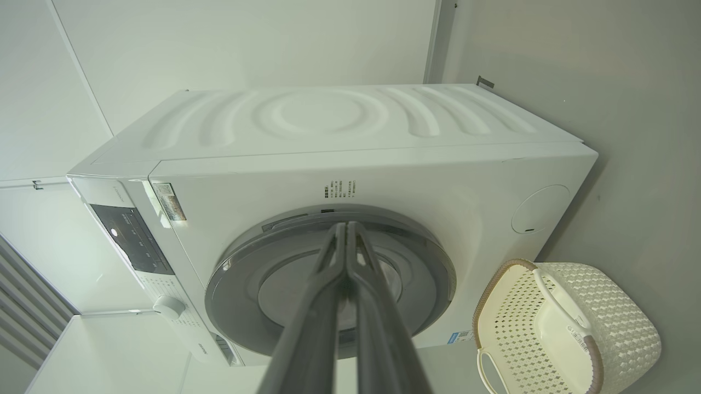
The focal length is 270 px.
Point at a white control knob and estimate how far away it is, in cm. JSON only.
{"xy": [168, 307], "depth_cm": 48.6}
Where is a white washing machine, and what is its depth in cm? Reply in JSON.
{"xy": [215, 187], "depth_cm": 35.7}
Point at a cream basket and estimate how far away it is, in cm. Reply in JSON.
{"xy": [568, 338], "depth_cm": 49.4}
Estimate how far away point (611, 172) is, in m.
0.416
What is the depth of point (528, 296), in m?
0.542
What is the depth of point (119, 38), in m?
0.709
